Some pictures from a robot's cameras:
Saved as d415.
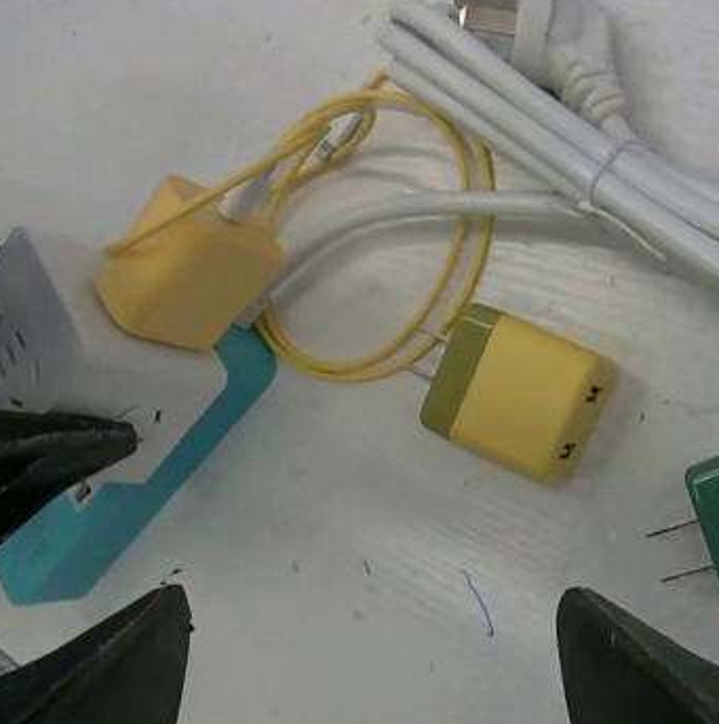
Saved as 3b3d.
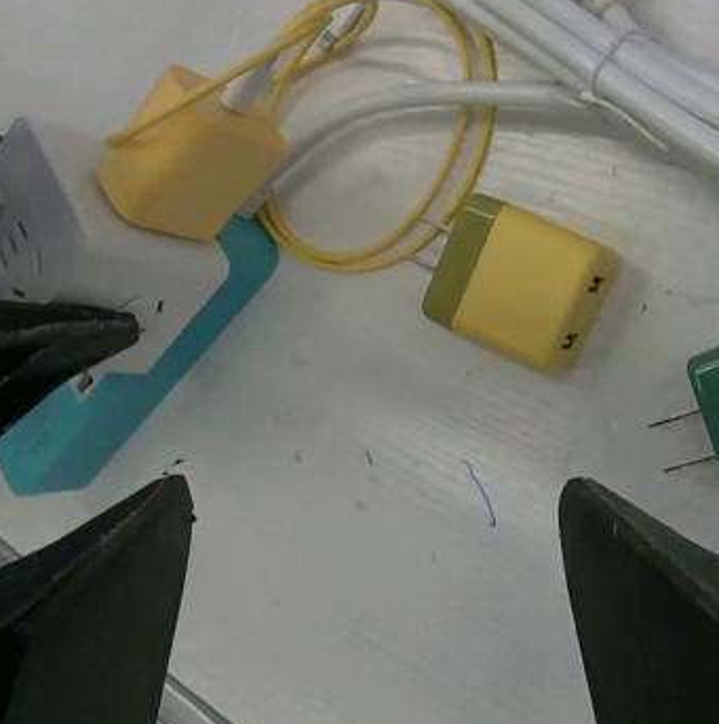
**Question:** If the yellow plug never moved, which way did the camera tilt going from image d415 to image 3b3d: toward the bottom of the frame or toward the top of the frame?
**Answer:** Toward the bottom of the frame

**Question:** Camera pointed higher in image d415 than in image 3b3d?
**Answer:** Yes

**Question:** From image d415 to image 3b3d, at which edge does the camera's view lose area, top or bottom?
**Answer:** Top

